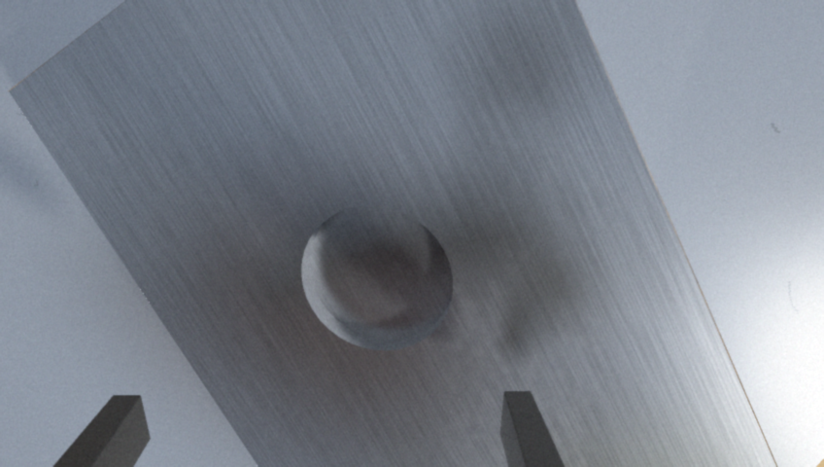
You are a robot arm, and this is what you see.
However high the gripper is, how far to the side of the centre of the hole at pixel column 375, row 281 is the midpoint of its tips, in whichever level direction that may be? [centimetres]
2.6
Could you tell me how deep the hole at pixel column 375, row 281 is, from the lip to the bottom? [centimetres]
0.7
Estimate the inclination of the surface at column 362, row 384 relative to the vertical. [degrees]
90
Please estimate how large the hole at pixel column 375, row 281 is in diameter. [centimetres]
4.6
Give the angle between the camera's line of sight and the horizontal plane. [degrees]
69
